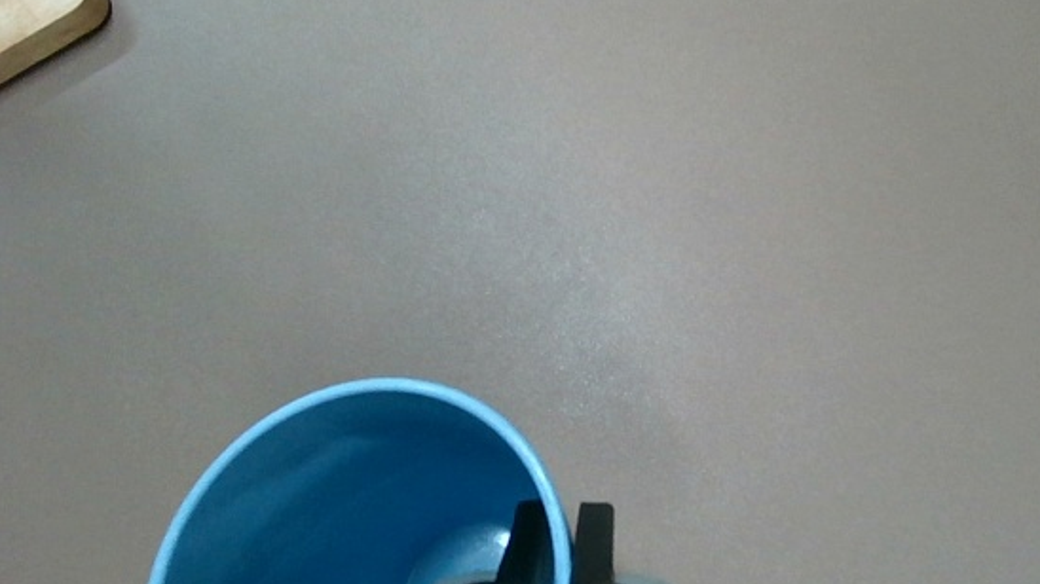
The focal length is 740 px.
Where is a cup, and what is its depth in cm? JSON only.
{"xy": [350, 548], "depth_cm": 19.0}
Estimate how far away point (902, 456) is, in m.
0.229
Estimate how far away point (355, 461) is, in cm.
16.8
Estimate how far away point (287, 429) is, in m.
0.146
